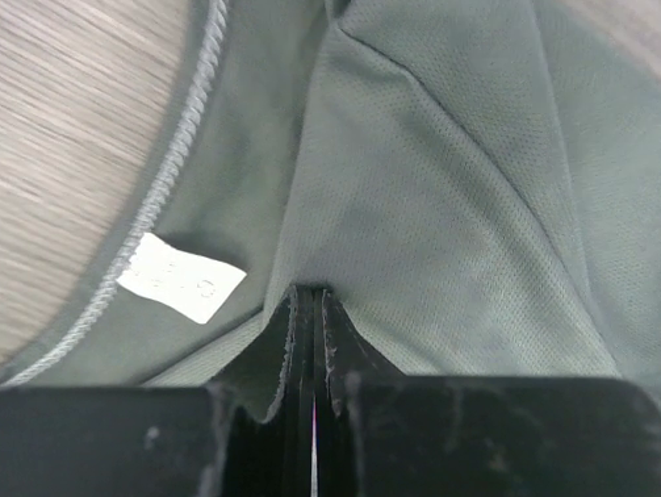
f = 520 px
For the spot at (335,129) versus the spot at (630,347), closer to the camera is the spot at (335,129).
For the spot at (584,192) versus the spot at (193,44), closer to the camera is the spot at (193,44).
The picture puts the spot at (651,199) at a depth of 157mm.
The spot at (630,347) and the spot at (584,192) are 62mm apart.
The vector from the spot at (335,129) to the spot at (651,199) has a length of 99mm.
